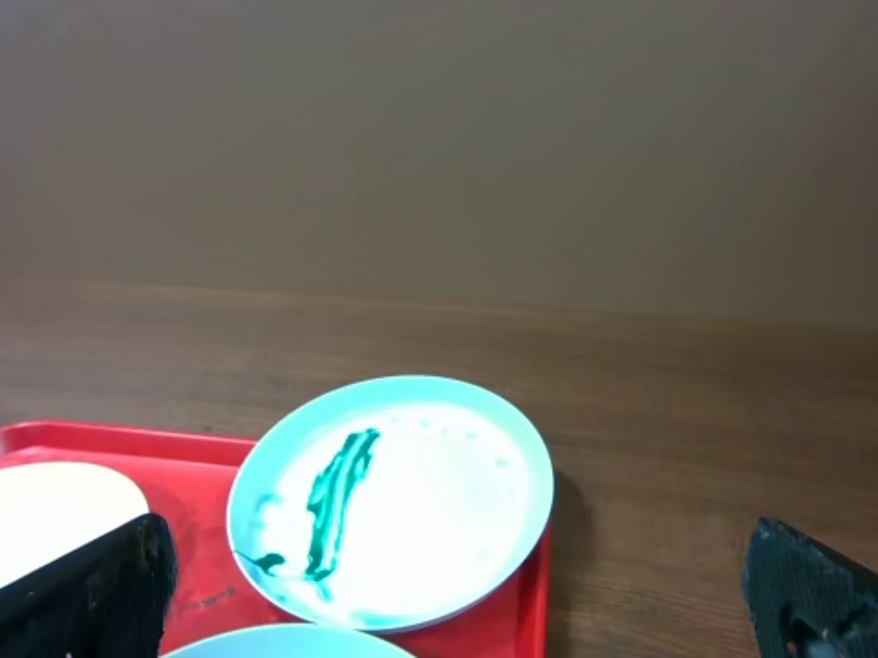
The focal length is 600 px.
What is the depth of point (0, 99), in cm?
65.0
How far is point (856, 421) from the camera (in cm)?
43.6
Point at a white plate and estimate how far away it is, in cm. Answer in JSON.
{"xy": [401, 466], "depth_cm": 37.3}
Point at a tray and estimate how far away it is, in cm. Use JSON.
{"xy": [182, 465], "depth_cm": 40.4}
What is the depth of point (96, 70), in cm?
61.1
